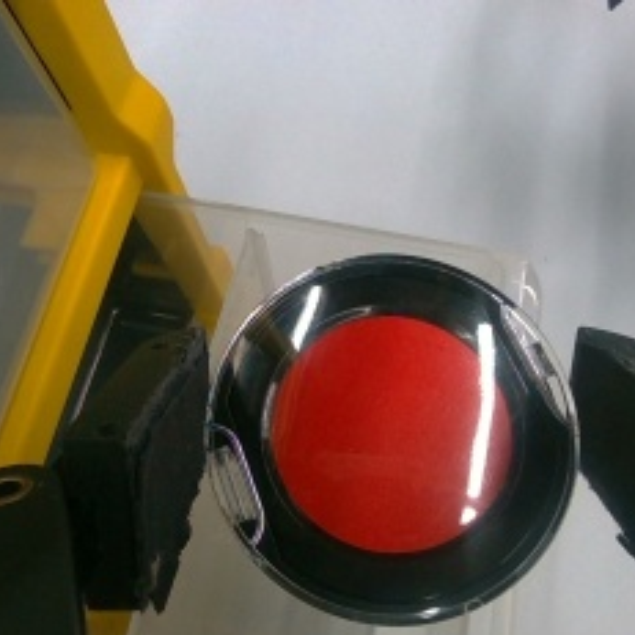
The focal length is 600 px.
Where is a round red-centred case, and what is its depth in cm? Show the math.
Pixel: (391, 432)
Edges: (207, 439), (575, 439)
Size in pixels = 575 - 207 = 368 px
True size ~ 5.5 cm
Depth = focal length * true size / size in pixels = 600 * 5.5 / 368 = 9.0 cm
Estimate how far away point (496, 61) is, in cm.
31.9
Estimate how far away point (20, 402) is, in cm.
12.7
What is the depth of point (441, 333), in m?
0.09
